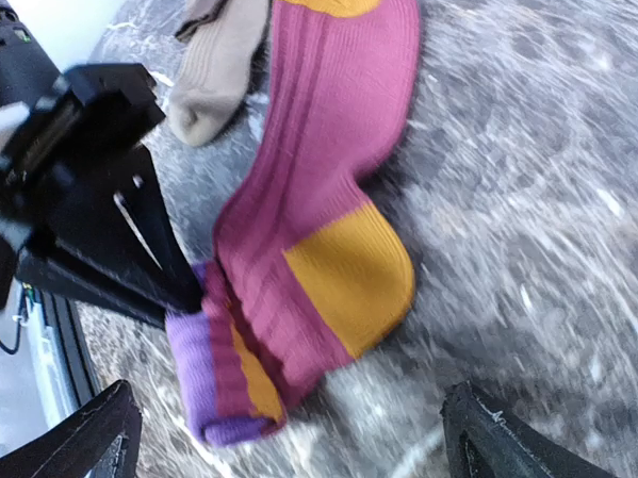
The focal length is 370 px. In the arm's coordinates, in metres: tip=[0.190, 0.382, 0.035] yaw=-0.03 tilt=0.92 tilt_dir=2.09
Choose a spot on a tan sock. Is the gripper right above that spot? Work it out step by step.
Tan sock: pixel (212, 79)
Spot straight below the gripper: (346, 392)
Gap right in the image ≈ -0.081 m
Gap up in the image ≈ 0.170 m
Image right, in the arm's axes = (cos(yaw), sin(yaw)) = (cos(-0.03), sin(-0.03)) = (1.000, -0.030)
Image up, in the arm's axes = (-sin(yaw), cos(yaw)) = (0.030, 1.000)
Move = gap right × image right + gap up × image up = -0.081 × (1.000, -0.030) + 0.170 × (0.030, 1.000) = (-0.076, 0.172) m
Goal = tip + move = (0.190, 0.382) + (-0.076, 0.172) = (0.114, 0.554) m
Distance to move = √((-0.076)² + 0.172²) = 0.188 m
Lined up (within 0.02 m)? 0.188 ≥ 0.02, so no
